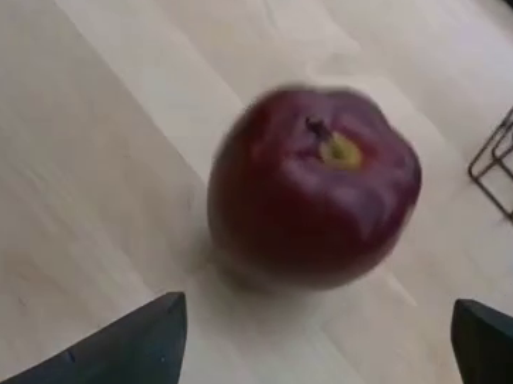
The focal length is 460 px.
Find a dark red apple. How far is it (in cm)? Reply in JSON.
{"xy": [315, 176], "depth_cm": 13.3}
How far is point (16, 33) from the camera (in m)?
0.22
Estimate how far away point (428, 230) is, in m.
0.24
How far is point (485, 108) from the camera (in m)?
0.29
